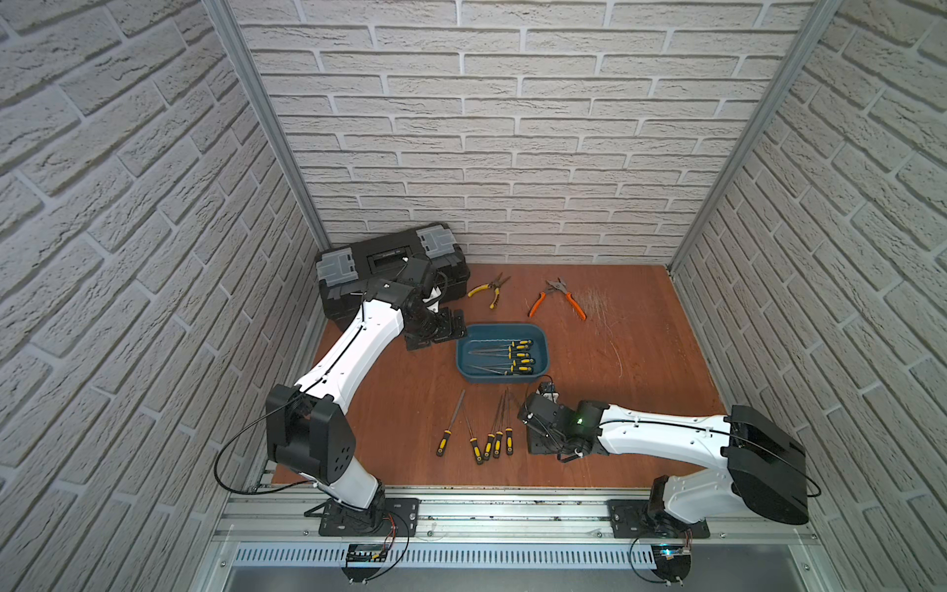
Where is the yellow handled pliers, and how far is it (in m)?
(496, 283), 1.173 m
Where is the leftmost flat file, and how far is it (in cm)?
(442, 447), 83.8 cm
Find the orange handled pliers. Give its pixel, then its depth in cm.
(552, 287), 116.3 cm
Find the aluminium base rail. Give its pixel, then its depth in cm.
(489, 530), 75.0 cm
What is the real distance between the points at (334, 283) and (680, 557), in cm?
99.0
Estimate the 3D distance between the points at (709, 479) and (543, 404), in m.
0.274
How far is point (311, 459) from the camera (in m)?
0.452
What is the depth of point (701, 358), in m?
1.014
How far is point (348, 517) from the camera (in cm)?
69.0
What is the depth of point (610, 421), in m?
0.554
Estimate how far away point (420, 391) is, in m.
0.943
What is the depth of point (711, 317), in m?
1.074
